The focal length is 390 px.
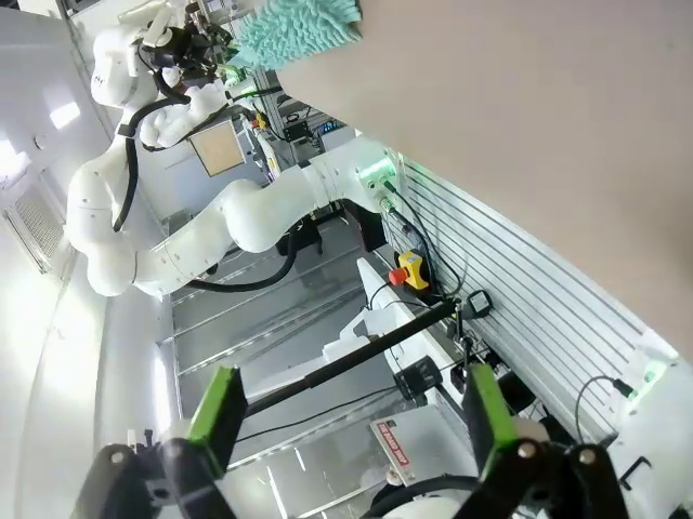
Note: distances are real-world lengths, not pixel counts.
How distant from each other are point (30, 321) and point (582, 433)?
8.532 feet

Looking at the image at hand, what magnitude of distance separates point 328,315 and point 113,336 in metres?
2.04

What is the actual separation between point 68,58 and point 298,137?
392.2cm

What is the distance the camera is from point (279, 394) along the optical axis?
584mm

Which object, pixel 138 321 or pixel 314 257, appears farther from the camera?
pixel 314 257

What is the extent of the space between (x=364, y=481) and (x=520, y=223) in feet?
10.38

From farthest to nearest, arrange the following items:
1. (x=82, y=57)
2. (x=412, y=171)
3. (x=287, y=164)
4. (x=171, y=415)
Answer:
(x=82, y=57)
(x=171, y=415)
(x=287, y=164)
(x=412, y=171)

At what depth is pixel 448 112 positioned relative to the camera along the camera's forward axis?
1.111 ft

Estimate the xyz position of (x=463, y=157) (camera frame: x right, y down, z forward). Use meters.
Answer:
(0.113, -0.106, 0.354)

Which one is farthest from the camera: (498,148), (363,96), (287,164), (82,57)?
(82,57)

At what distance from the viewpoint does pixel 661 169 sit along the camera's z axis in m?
0.16

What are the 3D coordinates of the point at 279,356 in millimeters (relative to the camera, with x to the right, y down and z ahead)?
(-626, 830, 3552)

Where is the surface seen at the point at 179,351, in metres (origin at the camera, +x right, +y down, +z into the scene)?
(-1.698, 0.855, 3.647)

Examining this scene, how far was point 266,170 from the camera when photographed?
2.68m

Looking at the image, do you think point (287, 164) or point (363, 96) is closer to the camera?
point (363, 96)

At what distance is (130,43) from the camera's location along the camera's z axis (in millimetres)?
593

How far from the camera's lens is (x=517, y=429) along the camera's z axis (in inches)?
3.65

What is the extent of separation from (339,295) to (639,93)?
389.5cm

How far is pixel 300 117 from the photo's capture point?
2275 millimetres

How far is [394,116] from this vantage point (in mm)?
446

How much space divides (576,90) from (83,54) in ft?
18.75

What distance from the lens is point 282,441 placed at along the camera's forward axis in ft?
10.47

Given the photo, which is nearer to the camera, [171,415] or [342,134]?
[342,134]
